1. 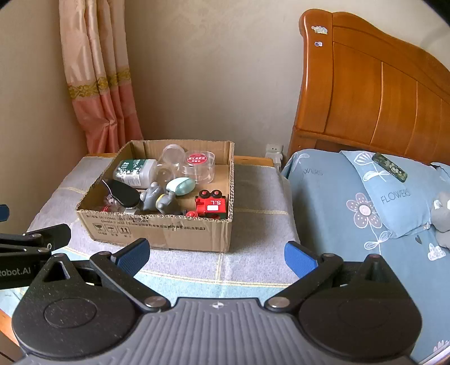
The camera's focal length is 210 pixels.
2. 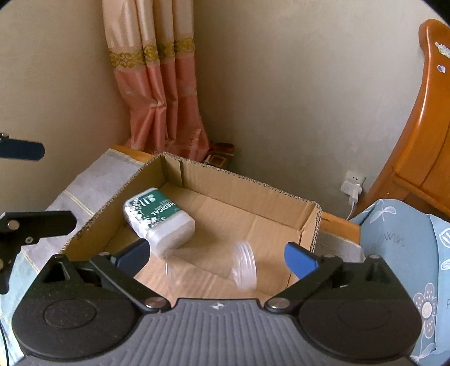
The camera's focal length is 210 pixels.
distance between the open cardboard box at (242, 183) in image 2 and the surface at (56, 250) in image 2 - 12.7 inches.
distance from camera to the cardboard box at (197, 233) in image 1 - 11.5 inches.
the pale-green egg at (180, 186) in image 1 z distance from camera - 15.1 inches.
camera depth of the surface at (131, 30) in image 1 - 26.9 inches.
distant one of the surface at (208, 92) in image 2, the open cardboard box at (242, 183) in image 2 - The surface at (208, 92) in image 2.
